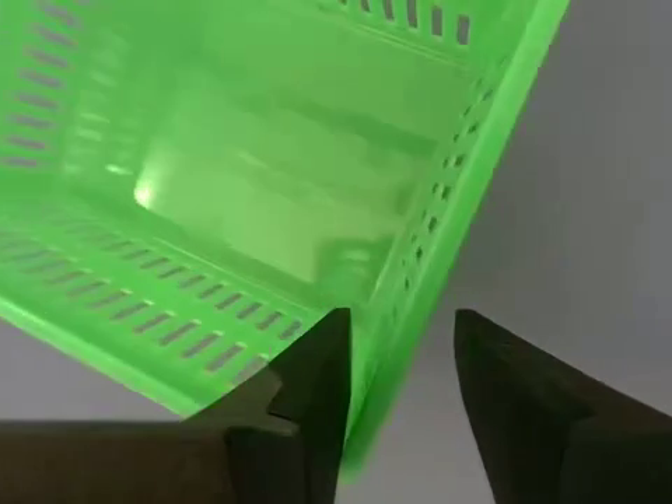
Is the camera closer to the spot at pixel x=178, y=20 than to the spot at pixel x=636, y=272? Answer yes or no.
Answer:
no
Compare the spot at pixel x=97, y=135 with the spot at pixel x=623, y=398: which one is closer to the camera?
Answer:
spot at pixel x=623, y=398
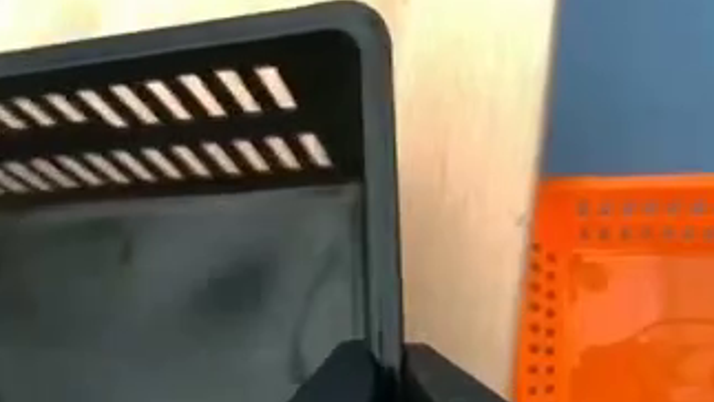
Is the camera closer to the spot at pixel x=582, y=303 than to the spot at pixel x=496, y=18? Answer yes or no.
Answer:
no
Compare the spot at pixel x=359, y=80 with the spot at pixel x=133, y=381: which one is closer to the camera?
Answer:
spot at pixel x=359, y=80
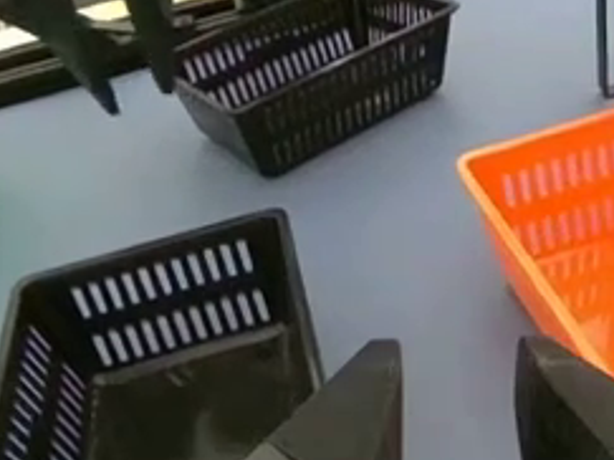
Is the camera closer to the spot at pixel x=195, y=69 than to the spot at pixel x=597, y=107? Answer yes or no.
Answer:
no
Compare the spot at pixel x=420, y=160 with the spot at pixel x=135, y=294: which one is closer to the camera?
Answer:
spot at pixel x=135, y=294
